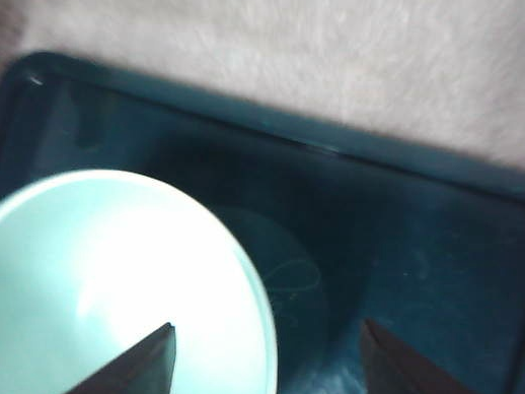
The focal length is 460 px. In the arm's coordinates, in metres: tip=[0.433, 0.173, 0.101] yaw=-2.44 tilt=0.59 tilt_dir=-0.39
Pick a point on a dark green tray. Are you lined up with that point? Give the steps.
Dark green tray: at (441, 245)
Where the gripper would land: (279, 332)
Gap right in the picture: about 0.050 m
Gap up in the picture: about 0.031 m
Picture right, in the arm's axes = (cos(yaw), sin(yaw)) = (cos(-2.44), sin(-2.44)) = (-0.764, -0.645)
Picture up, in the arm's axes = (-sin(yaw), cos(yaw)) = (0.645, -0.764)
Move = gap right * picture right + gap up * picture up = 0.050 * (-0.764, -0.645) + 0.031 * (0.645, -0.764) = (-0.018, -0.056) m
Target = tip + move = (0.433, 0.173) + (-0.018, -0.056) = (0.415, 0.117) m
Distance to move = sqrt((-0.018)^2 + (-0.056)^2) = 0.059 m
Lined up (within 0.02 m)? 0.059 >= 0.02, so no
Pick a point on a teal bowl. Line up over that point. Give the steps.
Teal bowl: at (89, 258)
Where the gripper would land: (279, 332)
Gap right in the picture: about -0.087 m
Gap up in the picture: about 0.025 m
Picture right, in the arm's axes = (cos(yaw), sin(yaw)) = (cos(-2.44), sin(-2.44)) = (-0.764, -0.645)
Picture up, in the arm's axes = (-sin(yaw), cos(yaw)) = (0.645, -0.764)
Move = gap right * picture right + gap up * picture up = -0.087 * (-0.764, -0.645) + 0.025 * (0.645, -0.764) = (0.083, 0.037) m
Target = tip + move = (0.433, 0.173) + (0.083, 0.037) = (0.516, 0.210) m
Distance to move = sqrt(0.083^2 + 0.037^2) = 0.091 m
Already lined up (within 0.02 m)? 0.091 >= 0.02, so no
